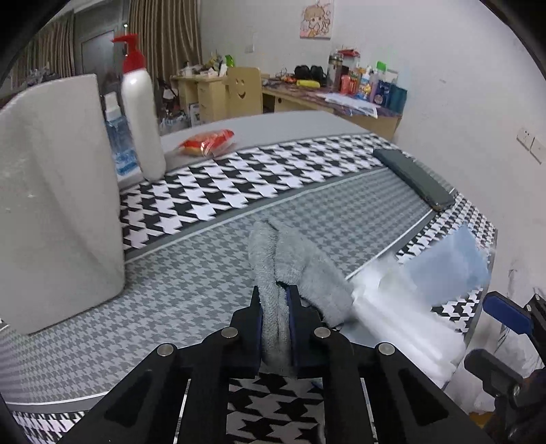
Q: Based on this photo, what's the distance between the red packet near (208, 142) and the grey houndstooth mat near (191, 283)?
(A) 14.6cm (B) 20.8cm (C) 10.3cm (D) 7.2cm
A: B
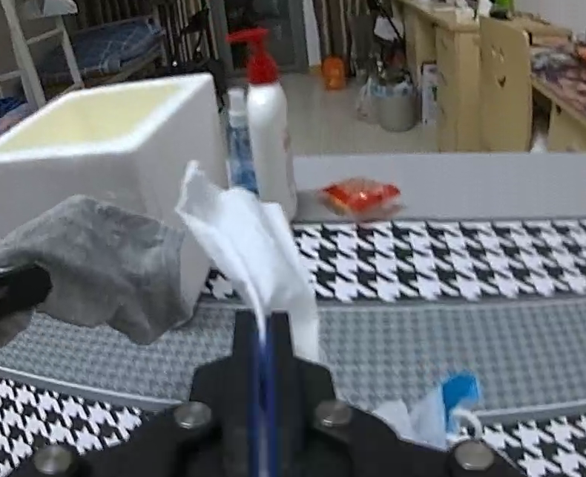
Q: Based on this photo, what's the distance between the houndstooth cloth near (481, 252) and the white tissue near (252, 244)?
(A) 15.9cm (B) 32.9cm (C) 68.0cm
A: B
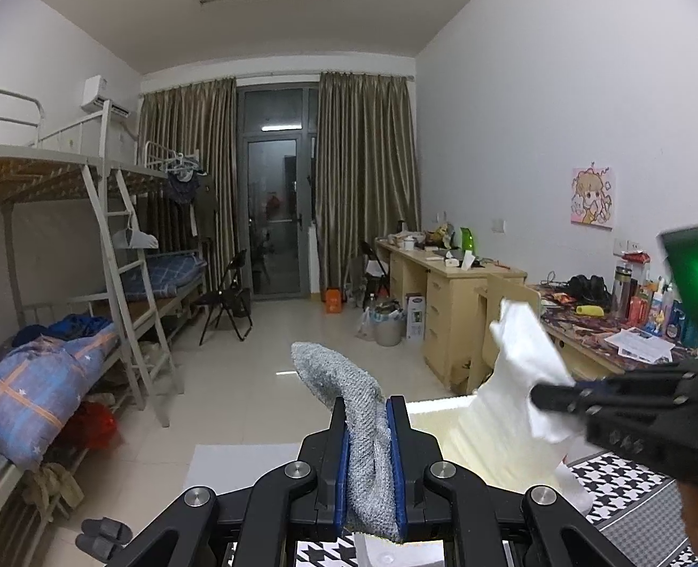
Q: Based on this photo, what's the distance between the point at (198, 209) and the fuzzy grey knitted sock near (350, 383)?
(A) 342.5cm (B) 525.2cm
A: A
